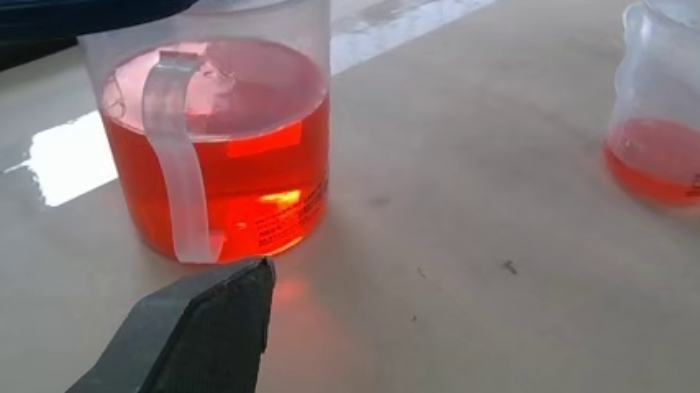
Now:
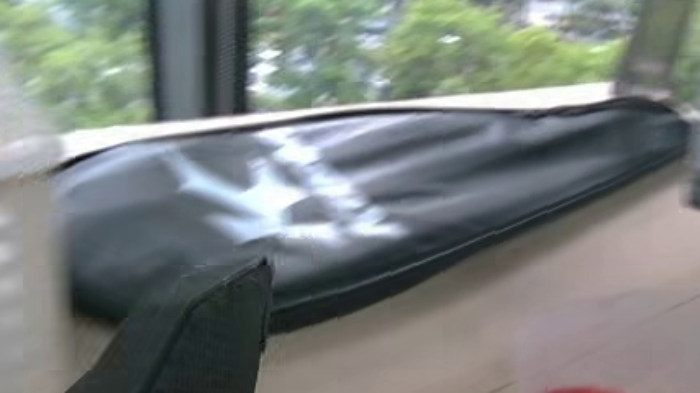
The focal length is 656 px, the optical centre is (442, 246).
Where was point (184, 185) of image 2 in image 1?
out of view
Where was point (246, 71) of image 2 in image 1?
out of view
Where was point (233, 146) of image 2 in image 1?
out of view
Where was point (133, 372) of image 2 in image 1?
on the gripper
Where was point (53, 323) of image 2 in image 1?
out of view
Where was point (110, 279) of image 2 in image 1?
out of view
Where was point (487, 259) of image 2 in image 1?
out of view
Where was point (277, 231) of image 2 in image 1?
out of view
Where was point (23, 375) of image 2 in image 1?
out of view
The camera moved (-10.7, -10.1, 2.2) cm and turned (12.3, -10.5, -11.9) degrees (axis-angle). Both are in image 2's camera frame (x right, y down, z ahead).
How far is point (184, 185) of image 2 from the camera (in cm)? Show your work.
Same point in image 1: out of view, so can't triangulate
Estimated depth ≈ 38.3 cm
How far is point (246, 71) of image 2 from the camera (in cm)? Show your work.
Same point in image 1: out of view, so can't triangulate
Estimated depth ≈ 74.4 cm
